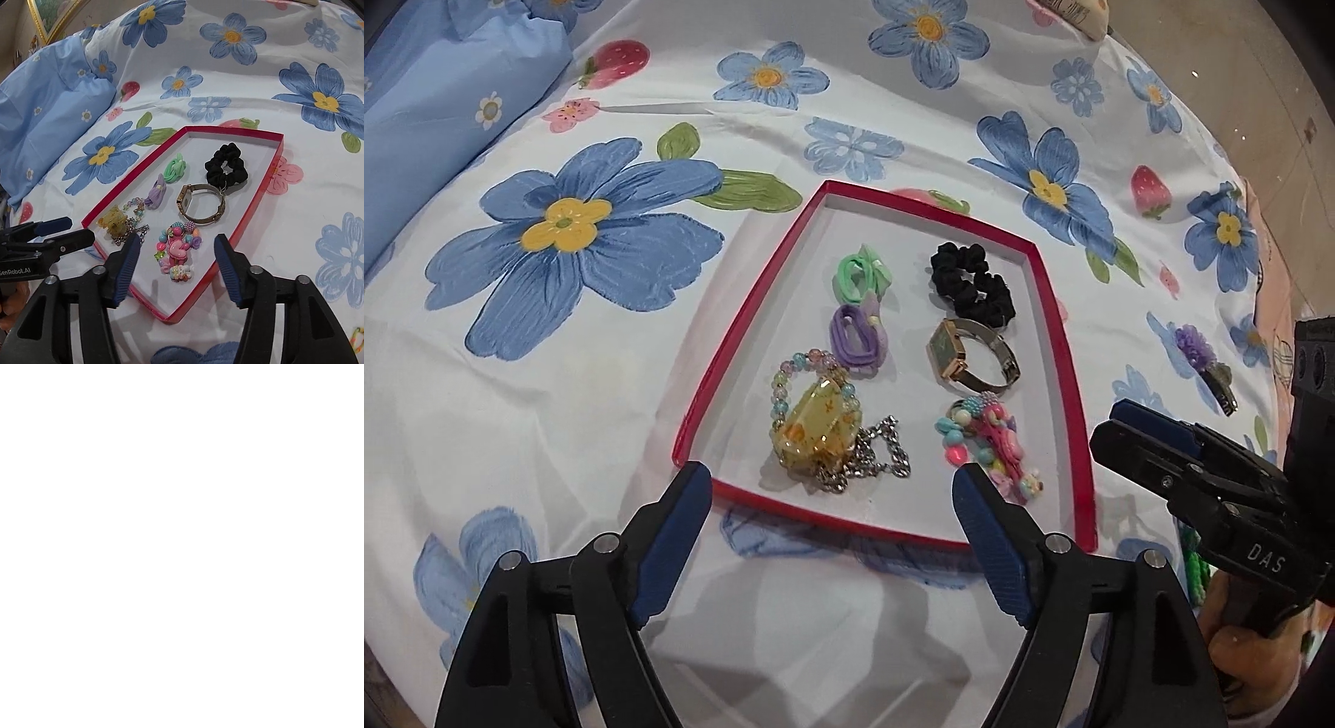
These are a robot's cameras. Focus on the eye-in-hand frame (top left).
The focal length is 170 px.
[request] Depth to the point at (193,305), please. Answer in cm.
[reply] 13.0 centimeters.
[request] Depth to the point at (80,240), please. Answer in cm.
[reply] 13.7 centimeters.
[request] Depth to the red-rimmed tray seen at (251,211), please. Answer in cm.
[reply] 17.0 centimeters.
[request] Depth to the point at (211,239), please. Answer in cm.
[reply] 18.1 centimeters.
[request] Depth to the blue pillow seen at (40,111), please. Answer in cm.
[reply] 54.7 centimeters.
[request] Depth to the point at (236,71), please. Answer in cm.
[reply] 39.5 centimeters.
